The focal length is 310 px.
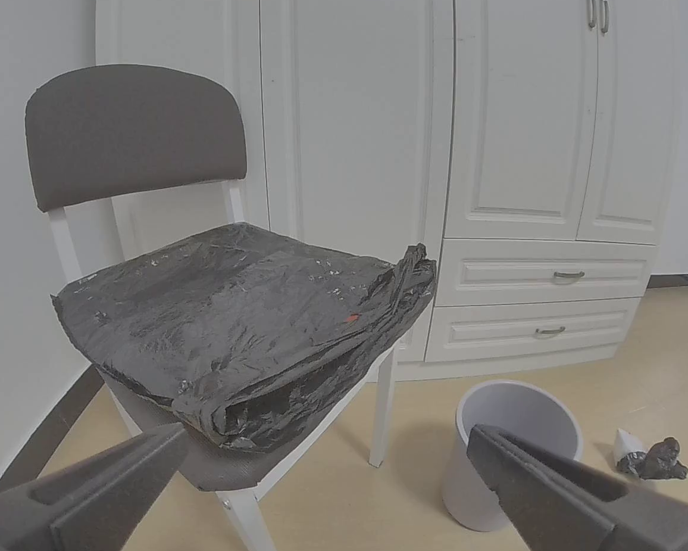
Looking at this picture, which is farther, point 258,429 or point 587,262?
point 587,262

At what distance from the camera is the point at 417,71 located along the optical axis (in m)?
0.558

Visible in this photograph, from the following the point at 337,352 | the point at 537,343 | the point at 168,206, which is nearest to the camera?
the point at 337,352

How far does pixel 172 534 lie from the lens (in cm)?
44.0

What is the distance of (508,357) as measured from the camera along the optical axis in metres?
0.876

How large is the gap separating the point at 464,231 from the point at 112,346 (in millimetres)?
709

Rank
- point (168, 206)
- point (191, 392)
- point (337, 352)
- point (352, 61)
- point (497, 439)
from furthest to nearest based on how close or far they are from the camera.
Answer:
point (168, 206) → point (352, 61) → point (337, 352) → point (191, 392) → point (497, 439)

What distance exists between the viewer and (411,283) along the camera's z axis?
417mm

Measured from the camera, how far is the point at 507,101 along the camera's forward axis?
1.921ft

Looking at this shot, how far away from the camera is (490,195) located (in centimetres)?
67.3

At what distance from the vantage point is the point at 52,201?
1.007ft

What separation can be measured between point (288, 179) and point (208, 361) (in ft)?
1.630

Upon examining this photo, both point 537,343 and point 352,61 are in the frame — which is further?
point 537,343

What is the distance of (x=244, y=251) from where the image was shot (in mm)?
480

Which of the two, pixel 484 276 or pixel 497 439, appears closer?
pixel 497 439

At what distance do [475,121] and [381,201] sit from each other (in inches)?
10.85

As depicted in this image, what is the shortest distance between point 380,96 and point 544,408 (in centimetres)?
70.1

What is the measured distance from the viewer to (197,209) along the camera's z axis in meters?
0.642

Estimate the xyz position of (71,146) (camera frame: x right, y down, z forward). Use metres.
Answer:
(-0.371, -0.179, 0.310)

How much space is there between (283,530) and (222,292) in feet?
1.632

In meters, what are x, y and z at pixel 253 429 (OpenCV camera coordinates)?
(-0.062, 0.106, 0.194)

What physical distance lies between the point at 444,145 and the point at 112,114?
62.3cm

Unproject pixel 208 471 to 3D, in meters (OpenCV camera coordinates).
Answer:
(-0.101, 0.148, 0.193)
